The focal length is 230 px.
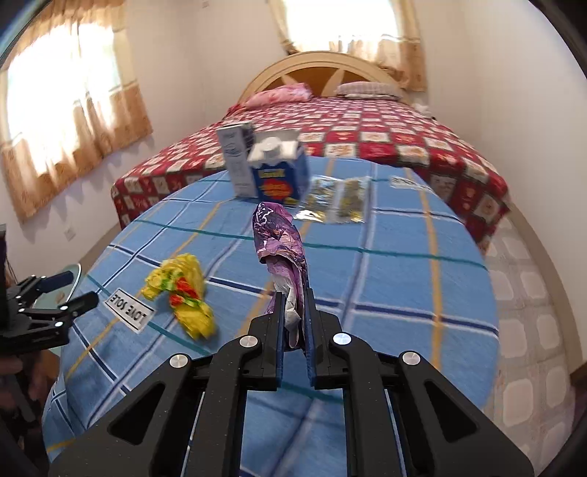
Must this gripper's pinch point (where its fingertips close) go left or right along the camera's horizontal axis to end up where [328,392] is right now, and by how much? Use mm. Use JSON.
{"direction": "right", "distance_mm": 26}

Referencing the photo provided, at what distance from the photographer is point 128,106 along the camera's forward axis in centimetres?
143.7

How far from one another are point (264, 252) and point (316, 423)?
119 millimetres

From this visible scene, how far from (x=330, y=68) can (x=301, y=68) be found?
1.000 ft

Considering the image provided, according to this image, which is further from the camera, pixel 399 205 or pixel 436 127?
pixel 436 127

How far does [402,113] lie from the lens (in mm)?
981

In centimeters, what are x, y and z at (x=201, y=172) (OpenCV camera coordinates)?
(-29.3, -22.5, 68.5)

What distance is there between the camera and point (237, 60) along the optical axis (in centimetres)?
200.3

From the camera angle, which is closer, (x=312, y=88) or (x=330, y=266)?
(x=330, y=266)

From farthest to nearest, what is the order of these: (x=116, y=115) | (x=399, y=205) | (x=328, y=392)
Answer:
1. (x=116, y=115)
2. (x=399, y=205)
3. (x=328, y=392)

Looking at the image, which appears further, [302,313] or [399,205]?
[399,205]

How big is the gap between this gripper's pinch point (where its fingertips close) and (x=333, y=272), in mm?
103

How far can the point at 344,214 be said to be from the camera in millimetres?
293

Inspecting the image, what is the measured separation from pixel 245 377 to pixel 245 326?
0.439 ft

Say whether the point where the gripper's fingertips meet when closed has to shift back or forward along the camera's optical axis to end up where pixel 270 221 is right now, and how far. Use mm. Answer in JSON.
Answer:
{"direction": "forward", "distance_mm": 36}

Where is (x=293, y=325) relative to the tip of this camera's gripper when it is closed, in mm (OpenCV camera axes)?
(0, 5, -25)

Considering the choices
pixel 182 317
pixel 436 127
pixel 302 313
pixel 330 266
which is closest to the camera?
pixel 302 313

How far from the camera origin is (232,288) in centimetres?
22.8

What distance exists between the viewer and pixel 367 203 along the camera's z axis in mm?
302

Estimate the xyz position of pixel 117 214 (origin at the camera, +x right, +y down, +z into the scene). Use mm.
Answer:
(-975, -151, 1007)

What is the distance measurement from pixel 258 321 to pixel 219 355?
27mm

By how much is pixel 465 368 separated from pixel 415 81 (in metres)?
2.583

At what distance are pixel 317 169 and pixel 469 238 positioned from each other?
0.286 meters

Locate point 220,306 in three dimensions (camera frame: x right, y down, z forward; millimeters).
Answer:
(-69, 65, 212)

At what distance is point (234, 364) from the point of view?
6.3 cm

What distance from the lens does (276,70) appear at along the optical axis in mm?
1990

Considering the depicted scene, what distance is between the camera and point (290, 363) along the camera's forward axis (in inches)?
6.05
